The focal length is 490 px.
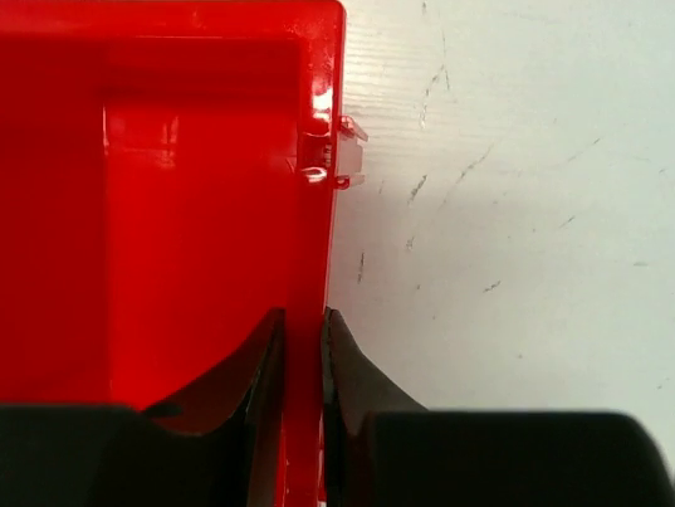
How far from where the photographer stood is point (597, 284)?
0.244 metres

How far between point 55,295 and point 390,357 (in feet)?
0.487

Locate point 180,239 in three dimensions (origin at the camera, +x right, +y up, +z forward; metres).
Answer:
(-0.066, 0.006, 0.207)

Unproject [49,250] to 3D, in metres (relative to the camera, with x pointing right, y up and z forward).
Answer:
(-0.107, 0.001, 0.179)

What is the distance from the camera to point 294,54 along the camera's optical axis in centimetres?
12.7

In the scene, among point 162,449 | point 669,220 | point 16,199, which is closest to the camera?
point 162,449

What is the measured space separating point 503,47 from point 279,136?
0.350 feet

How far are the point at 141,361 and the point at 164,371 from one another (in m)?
0.011

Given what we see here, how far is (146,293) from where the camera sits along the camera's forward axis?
21.2 centimetres

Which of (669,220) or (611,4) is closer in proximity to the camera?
(611,4)

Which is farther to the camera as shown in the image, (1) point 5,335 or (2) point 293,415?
(1) point 5,335

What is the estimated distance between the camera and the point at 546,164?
229mm

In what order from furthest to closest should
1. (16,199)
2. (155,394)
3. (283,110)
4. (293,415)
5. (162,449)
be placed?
(155,394)
(283,110)
(16,199)
(293,415)
(162,449)

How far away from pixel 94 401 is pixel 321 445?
0.415ft

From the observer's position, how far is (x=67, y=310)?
0.191m

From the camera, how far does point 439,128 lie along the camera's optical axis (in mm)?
220

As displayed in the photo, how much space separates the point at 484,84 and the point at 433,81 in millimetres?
23

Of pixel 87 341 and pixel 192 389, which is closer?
pixel 192 389

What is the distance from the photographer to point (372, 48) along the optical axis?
211 mm

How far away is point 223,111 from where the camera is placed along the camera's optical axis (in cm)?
19.3

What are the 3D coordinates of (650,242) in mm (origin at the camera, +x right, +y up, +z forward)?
(153, 5, 242)

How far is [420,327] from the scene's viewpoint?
0.238 m

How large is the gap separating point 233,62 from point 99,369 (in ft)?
0.485
